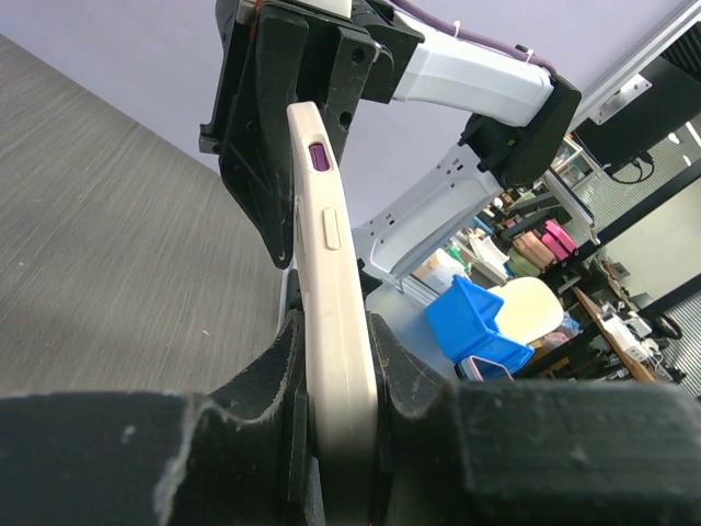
the surface at <432, 321> range from camera (inches) = 36.8
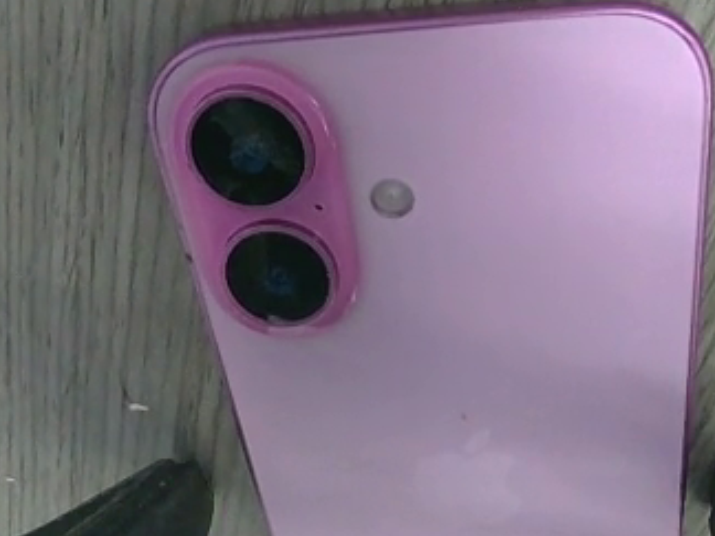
the surface at <241, 492> range from camera (inches) = 6.1
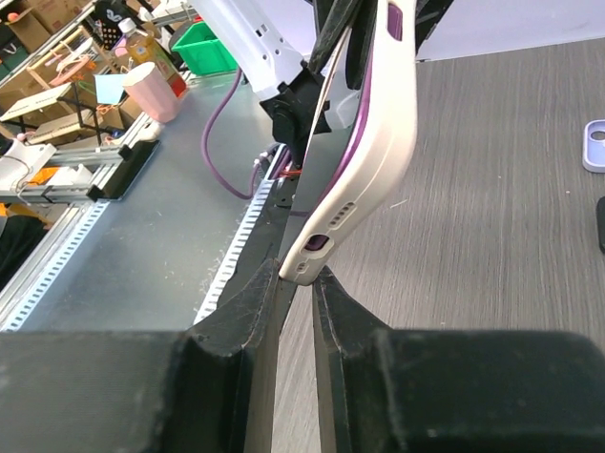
the case @ <384, 161> range from camera (inches) = 3.6
